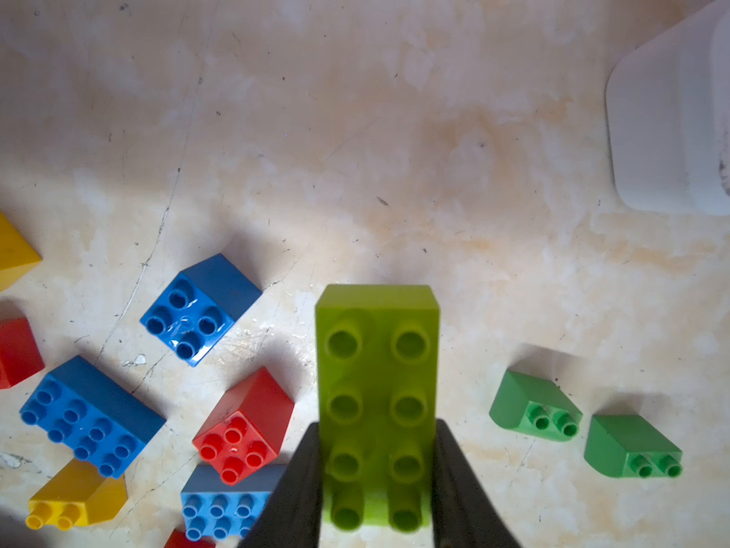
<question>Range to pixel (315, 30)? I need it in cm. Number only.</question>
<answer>14.6</answer>
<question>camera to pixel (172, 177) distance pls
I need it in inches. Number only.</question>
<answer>6.4</answer>
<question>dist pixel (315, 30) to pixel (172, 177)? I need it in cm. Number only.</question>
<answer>10.1</answer>
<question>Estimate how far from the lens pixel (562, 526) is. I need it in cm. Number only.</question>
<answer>22.0</answer>
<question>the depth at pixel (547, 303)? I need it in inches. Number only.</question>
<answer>7.1</answer>
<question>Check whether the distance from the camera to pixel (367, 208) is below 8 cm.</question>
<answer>No.</answer>
